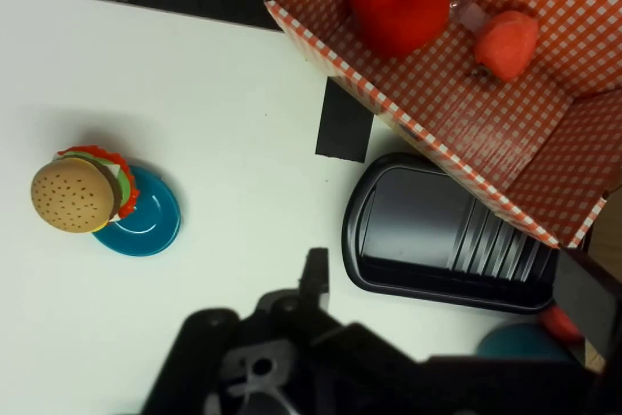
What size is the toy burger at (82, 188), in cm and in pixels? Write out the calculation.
Actual span ≈ 7.6 cm
Endpoints: (65, 150), (100, 228)
Span in pixels = √((100 - 65)² + (228 - 150)²) = 85 px
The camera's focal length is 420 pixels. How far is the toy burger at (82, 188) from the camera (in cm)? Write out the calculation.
Depth = focal length × actual span / span in pixels = 420 × 7.6 / 85 = 37.6 cm
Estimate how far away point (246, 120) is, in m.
0.405
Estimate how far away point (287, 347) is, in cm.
10.9
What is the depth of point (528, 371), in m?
0.093
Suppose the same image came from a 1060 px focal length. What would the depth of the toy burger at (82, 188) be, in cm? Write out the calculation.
Depth = focal length × actual span / span in pixels = 1060 × 7.6 / 85 = 94.8 cm
